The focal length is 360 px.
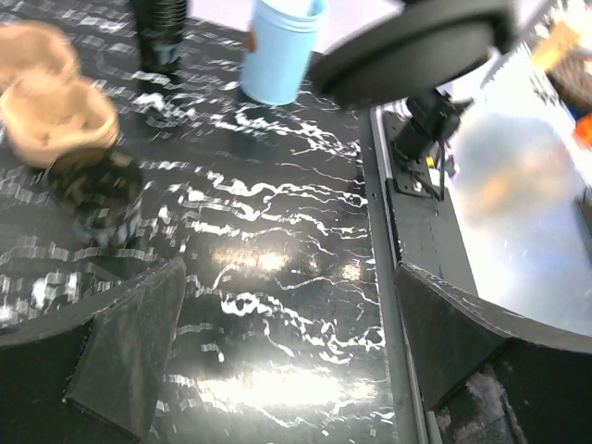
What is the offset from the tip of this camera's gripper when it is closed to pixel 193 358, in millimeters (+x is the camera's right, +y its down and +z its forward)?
(-106, 119, 224)

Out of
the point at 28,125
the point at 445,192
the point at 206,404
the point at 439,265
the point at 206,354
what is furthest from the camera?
the point at 445,192

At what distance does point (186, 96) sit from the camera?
1.877 feet

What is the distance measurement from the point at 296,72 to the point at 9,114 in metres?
0.39

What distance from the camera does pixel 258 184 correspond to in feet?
1.70

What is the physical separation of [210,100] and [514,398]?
593 millimetres

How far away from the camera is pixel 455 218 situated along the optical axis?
0.59 m

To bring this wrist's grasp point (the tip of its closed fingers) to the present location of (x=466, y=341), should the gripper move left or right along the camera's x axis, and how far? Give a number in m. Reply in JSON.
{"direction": "right", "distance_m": 0.044}

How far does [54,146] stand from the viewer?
0.38 m

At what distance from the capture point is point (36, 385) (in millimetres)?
63

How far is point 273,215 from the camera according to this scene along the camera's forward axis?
0.50 m

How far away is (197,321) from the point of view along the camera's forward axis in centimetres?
39.4

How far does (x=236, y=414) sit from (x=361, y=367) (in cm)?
15.0

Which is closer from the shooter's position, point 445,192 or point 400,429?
point 400,429

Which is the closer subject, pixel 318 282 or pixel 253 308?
pixel 253 308

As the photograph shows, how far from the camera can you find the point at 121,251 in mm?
409

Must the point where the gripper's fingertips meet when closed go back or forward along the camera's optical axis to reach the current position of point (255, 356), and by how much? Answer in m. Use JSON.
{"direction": "forward", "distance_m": 0.242}

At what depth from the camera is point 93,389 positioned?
8.1 centimetres

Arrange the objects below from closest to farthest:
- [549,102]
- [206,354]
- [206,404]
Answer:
[206,404], [206,354], [549,102]

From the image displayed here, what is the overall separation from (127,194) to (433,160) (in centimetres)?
50.3

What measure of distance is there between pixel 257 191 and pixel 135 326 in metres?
0.42

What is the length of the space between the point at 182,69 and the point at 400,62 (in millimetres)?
562

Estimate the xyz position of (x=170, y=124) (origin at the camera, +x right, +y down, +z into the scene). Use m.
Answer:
(-0.188, -0.150, 0.532)

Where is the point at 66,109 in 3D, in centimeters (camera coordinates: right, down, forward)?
(-28.7, -14.4, 44.3)

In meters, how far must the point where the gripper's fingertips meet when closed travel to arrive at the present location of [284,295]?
0.30

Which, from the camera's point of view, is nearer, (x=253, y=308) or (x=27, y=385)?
(x=27, y=385)

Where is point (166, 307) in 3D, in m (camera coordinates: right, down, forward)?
(-0.046, 0.029, 0.126)
